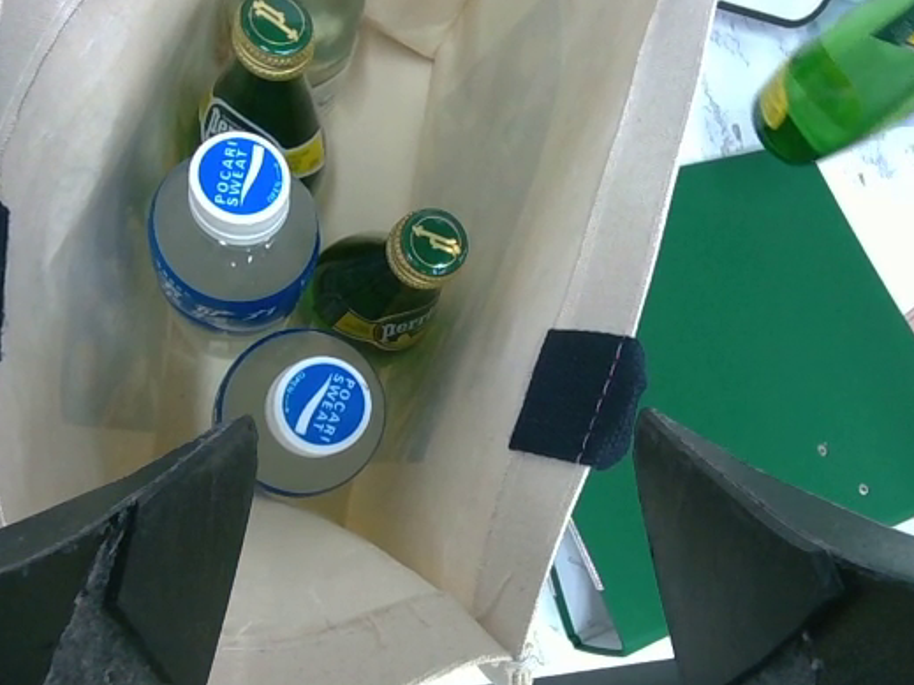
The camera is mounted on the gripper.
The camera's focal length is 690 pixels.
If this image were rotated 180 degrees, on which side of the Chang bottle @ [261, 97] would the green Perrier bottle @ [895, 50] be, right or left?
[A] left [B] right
A
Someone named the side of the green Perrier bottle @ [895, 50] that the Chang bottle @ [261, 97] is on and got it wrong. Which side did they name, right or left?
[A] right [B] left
A
